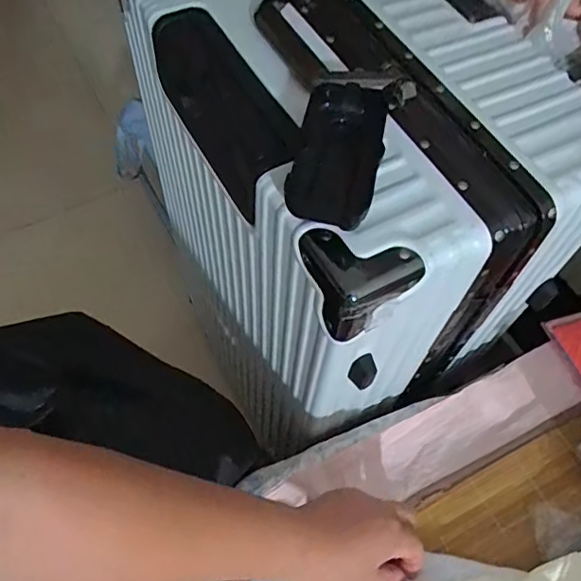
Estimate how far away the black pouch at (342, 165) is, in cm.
35.1
